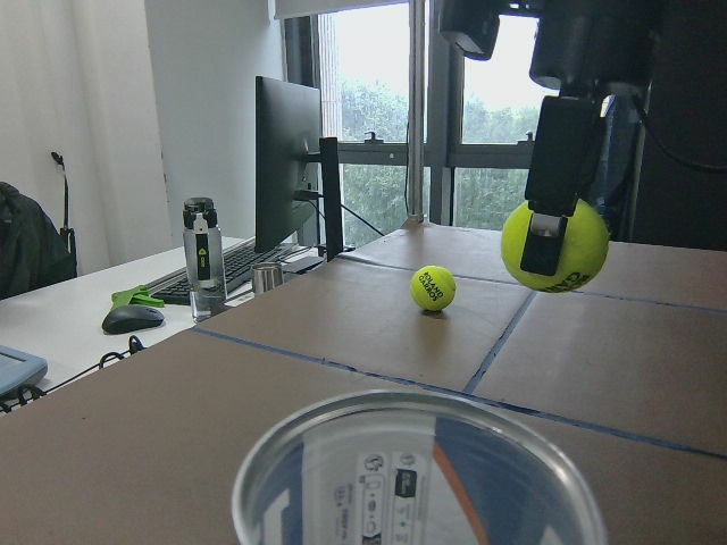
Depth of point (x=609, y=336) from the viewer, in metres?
0.694 m
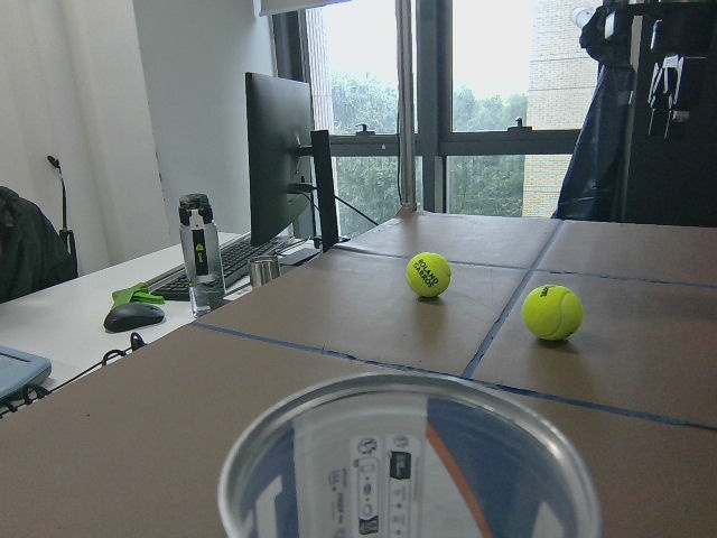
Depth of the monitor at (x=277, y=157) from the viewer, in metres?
1.065 m
